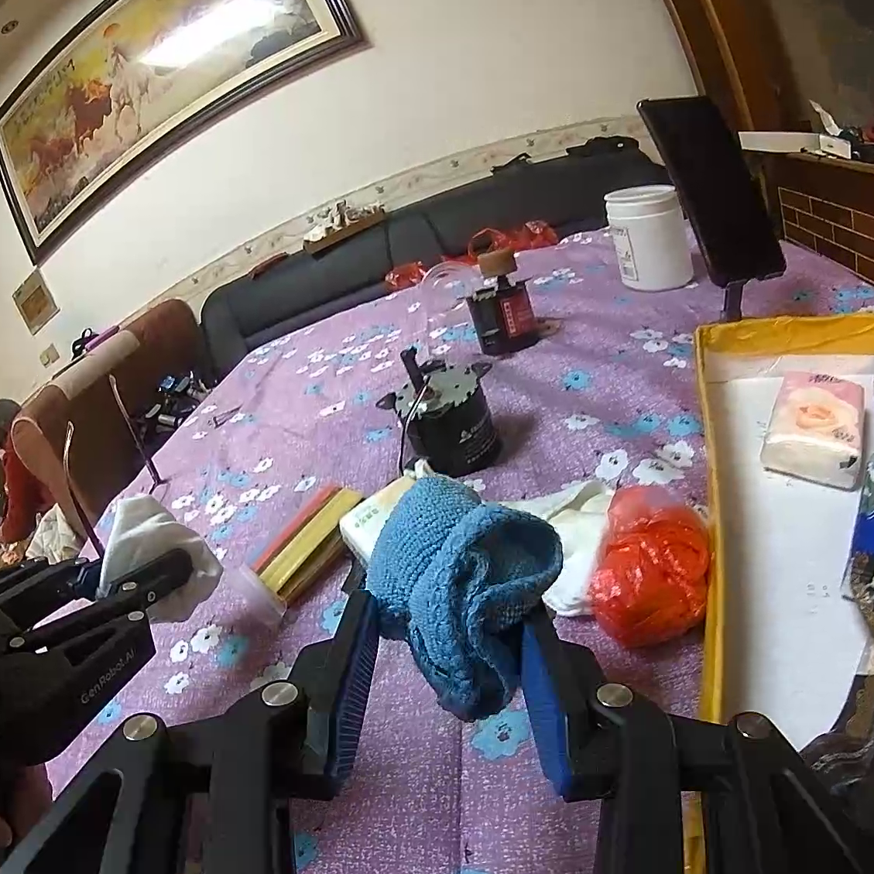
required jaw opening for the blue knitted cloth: 4.0 centimeters
